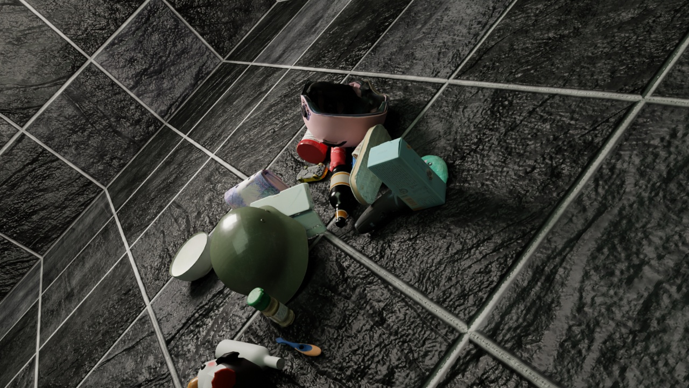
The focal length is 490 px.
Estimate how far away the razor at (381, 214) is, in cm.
105.3
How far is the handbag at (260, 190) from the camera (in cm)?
139.0
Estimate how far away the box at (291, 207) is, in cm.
121.8
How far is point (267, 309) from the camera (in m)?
1.02
